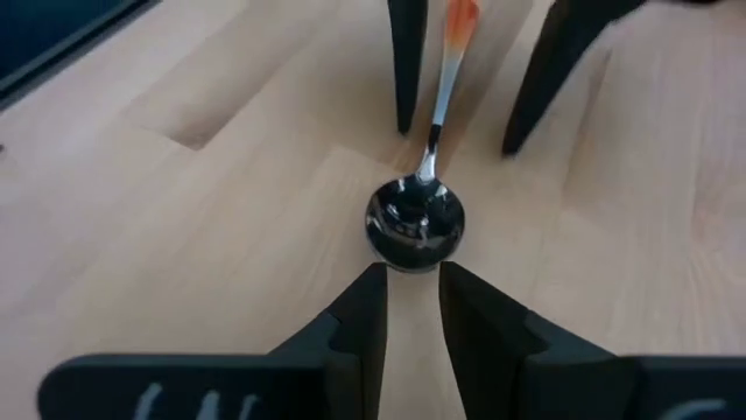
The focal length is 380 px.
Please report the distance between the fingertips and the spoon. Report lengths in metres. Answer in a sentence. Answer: It's 0.03 m.
